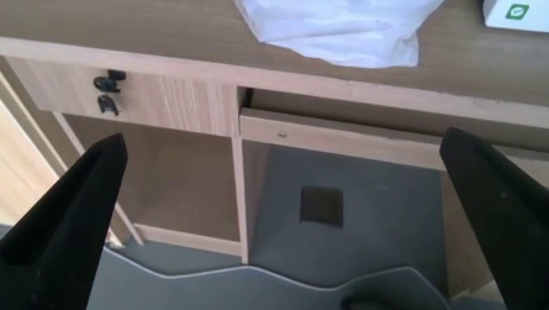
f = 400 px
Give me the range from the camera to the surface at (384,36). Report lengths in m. 0.377 m
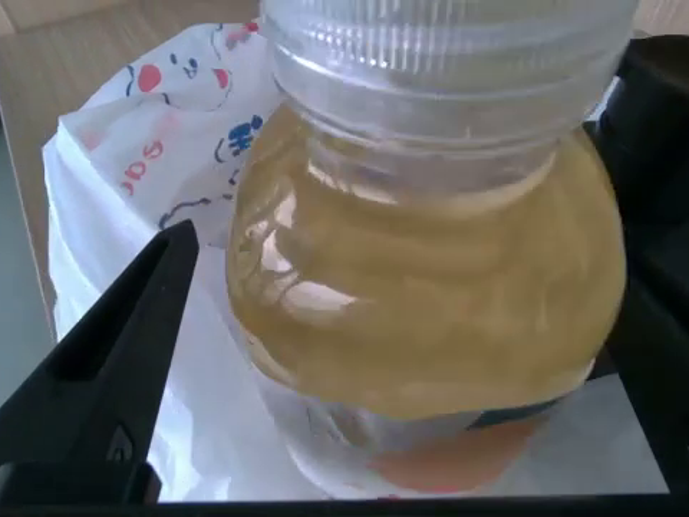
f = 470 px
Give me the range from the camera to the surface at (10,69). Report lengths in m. 0.401 m
